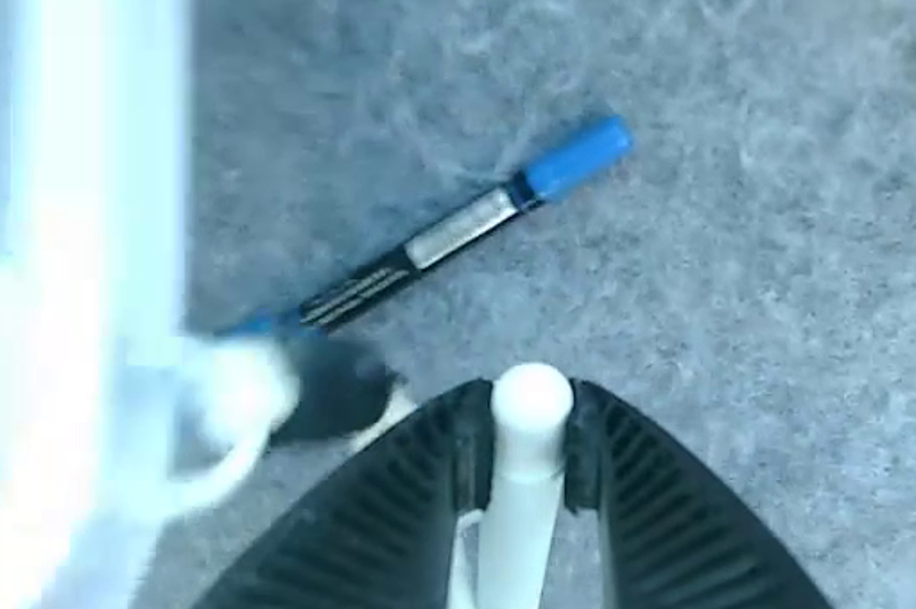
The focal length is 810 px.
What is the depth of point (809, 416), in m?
0.22
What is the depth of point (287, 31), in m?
0.19
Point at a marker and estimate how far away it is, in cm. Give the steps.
Pixel: (603, 142)
Endpoints: (285, 328), (628, 132)
Size in pixels = √((628 − 285)² + (328 − 132)²) = 395 px
True size ≈ 10.0 cm
Depth = focal length × true size ÷ size in pixels = 810 × 10.0 ÷ 395 = 20.5 cm
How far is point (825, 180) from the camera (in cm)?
19.6
